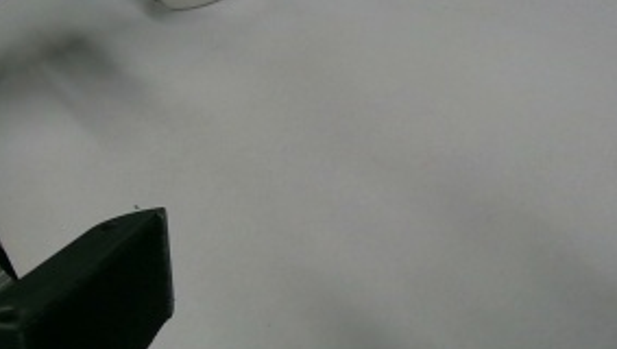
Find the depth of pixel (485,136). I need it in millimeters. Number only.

197

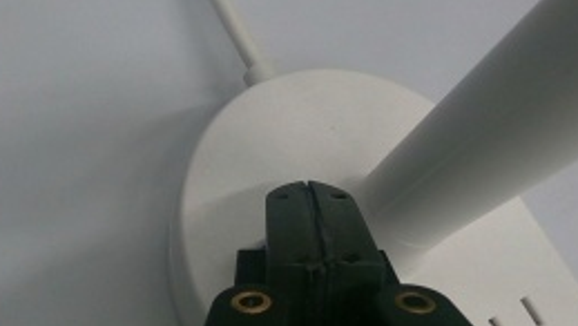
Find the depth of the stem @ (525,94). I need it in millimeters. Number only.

71

